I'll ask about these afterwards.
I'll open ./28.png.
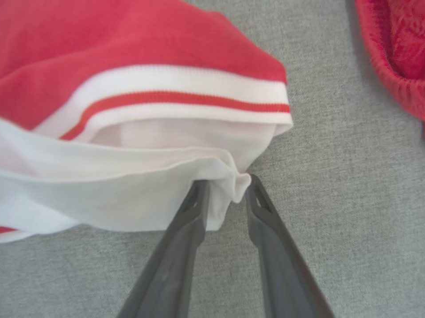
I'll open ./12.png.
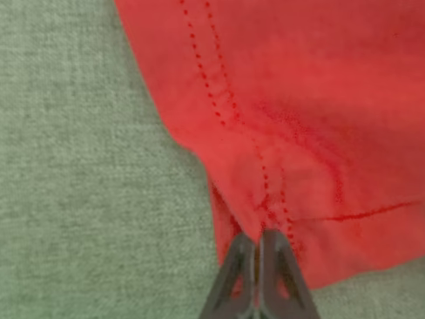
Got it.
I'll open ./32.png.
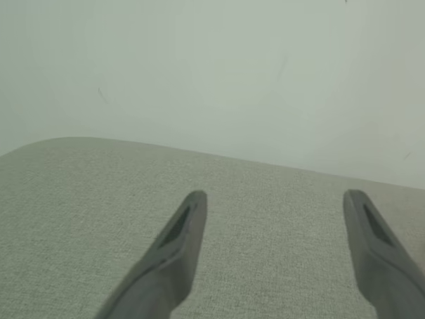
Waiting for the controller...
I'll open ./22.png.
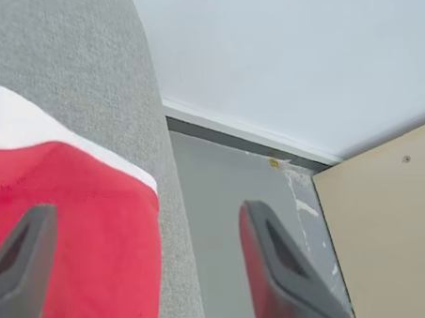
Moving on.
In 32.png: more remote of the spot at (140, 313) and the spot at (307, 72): the spot at (307, 72)
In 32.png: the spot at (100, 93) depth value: 68.3 centimeters
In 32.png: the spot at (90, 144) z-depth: 51.8 centimeters
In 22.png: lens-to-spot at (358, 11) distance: 62.3 centimeters
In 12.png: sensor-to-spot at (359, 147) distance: 11.2 centimeters
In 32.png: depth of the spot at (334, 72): 59.4 centimeters
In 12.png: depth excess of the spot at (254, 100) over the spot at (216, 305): 3.7 centimeters
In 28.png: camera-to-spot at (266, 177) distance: 10.6 centimeters
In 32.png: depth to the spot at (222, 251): 29.4 centimeters
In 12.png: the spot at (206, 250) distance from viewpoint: 10.1 centimeters
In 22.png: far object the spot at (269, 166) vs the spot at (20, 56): the spot at (269, 166)
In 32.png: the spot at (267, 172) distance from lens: 46.5 centimeters
